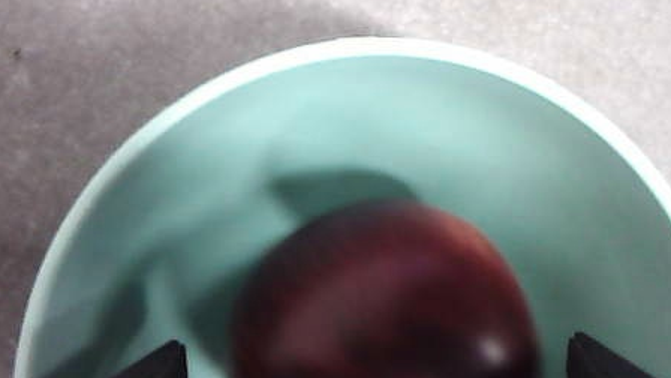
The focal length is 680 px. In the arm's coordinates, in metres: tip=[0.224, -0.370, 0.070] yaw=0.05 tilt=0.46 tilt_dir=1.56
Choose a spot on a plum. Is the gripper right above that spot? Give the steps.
Plum: at (384, 363)
Where the gripper would land: (385, 356)
Gap right in the image: about -0.001 m
Gap up in the image: about 0.000 m
Image right, in the arm's axes = (cos(yaw), sin(yaw)) = (cos(0.05), sin(0.05)) = (0.999, 0.050)
Image up, in the arm's axes = (-sin(yaw), cos(yaw)) = (-0.050, 0.999)
Move = gap right * image right + gap up * image up = -0.001 * (0.999, 0.050) + 0.000 * (-0.050, 0.999) = (-0.001, 0.000) m
Target = tip + move = (0.224, -0.370) + (-0.001, 0.000) = (0.223, -0.370) m
Distance to move = sqrt((-0.001)^2 + 0.000^2) = 0.001 m
Lined up (within 0.02 m)? 0.001 < 0.02, so yes
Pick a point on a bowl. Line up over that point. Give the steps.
Bowl: at (593, 222)
Where the gripper would land: (385, 356)
Gap right in the image: about 0.043 m
Gap up in the image: about 0.025 m
Image right, in the arm's axes = (cos(yaw), sin(yaw)) = (cos(0.05), sin(0.05)) = (0.999, 0.050)
Image up, in the arm's axes = (-sin(yaw), cos(yaw)) = (-0.050, 0.999)
Move = gap right * image right + gap up * image up = 0.043 * (0.999, 0.050) + 0.025 * (-0.050, 0.999) = (0.042, 0.027) m
Target = tip + move = (0.224, -0.370) + (0.042, 0.027) = (0.266, -0.343) m
Distance to move = sqrt(0.042^2 + 0.027^2) = 0.050 m
Lined up to begin with (within 0.02 m)? 0.050 >= 0.02, so no
